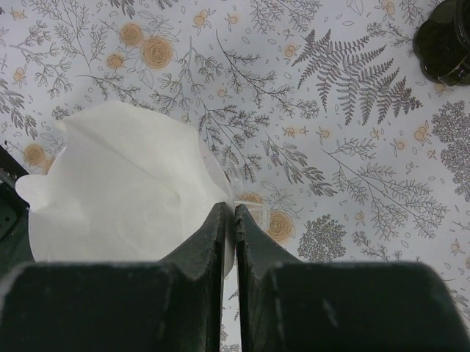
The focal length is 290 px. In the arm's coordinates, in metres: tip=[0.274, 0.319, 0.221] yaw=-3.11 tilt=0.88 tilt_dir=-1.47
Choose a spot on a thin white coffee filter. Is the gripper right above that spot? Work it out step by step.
Thin white coffee filter: at (129, 190)
Going straight down, the gripper lands at: (244, 190)
Gap right in the image ≈ -0.048 m
Gap up in the image ≈ 0.012 m
Image right, in the arm's axes = (cos(yaw), sin(yaw)) = (cos(-3.11), sin(-3.11)) = (-1.000, -0.032)
Image up, in the arm's axes = (-sin(yaw), cos(yaw)) = (0.032, -1.000)
Move = gap right × image right + gap up × image up = -0.048 × (-1.000, -0.032) + 0.012 × (0.032, -1.000) = (0.048, -0.010) m
Target = tip + move = (0.274, 0.319) + (0.048, -0.010) = (0.322, 0.309) m
Distance to move = √(0.048² + (-0.010)²) = 0.049 m
Lined up (within 0.02 m)? 0.049 ≥ 0.02, so no
